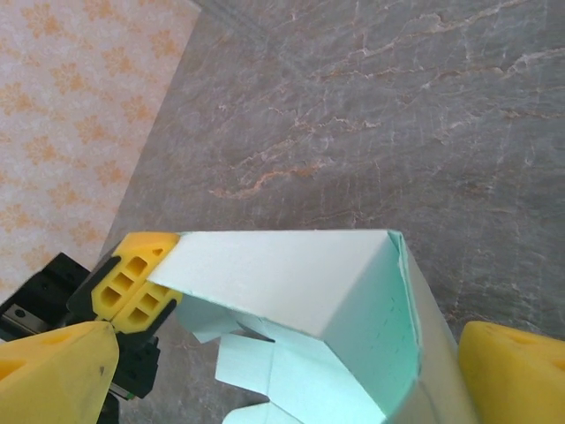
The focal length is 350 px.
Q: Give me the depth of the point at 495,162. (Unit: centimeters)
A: 17.1 centimeters.
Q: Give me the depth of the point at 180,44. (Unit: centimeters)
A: 70.0 centimeters.
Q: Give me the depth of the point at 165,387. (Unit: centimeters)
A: 35.2 centimeters.
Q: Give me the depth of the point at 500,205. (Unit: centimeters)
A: 16.4 centimeters.
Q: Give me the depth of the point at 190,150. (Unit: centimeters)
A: 49.1 centimeters.
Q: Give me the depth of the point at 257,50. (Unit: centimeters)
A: 41.8 centimeters.
